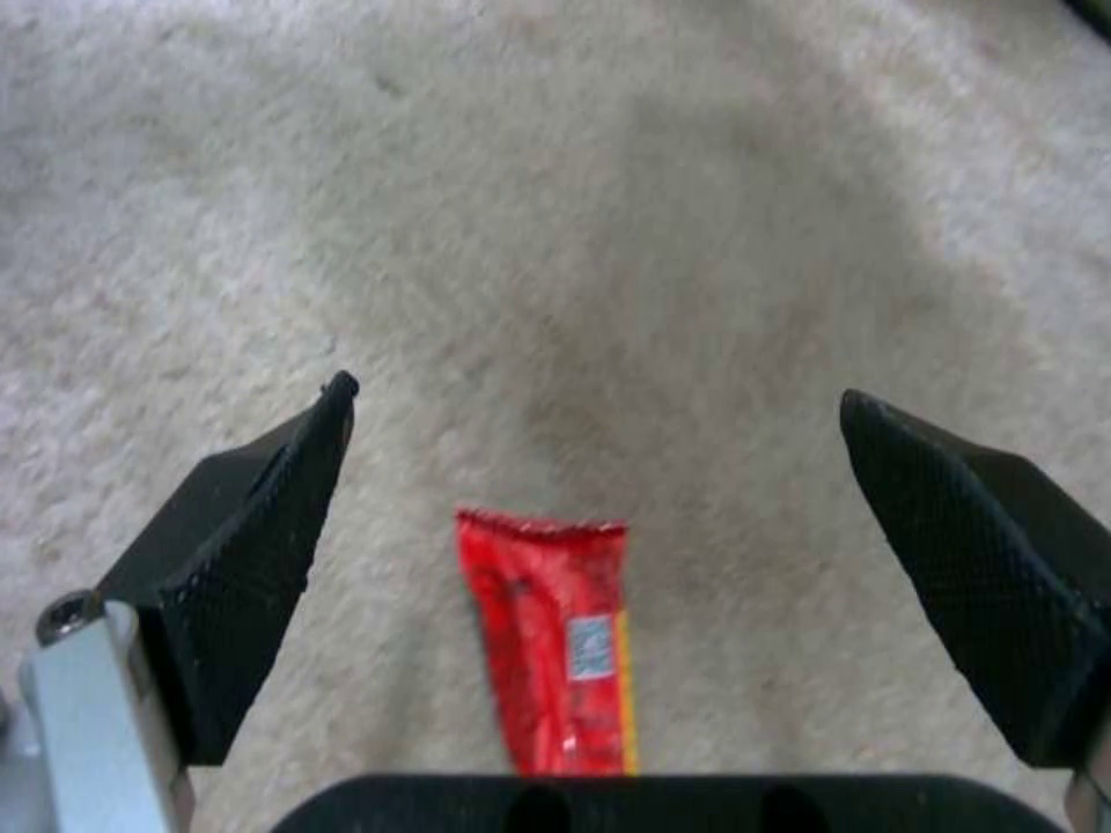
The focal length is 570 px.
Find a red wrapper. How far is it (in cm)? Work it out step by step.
Position in the image: (542, 576)
Endpoints: (486, 644), (626, 638)
Size in pixels = √((626 − 486)² + (644 − 638)²) = 140 px
Physical size ≈ 4.2 cm
Distance from the camera = focal length × physical size / size in pixels = 570 × 4.2 / 140 = 17.1 cm
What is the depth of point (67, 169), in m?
0.206
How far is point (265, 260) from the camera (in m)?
0.210
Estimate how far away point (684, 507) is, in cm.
20.2
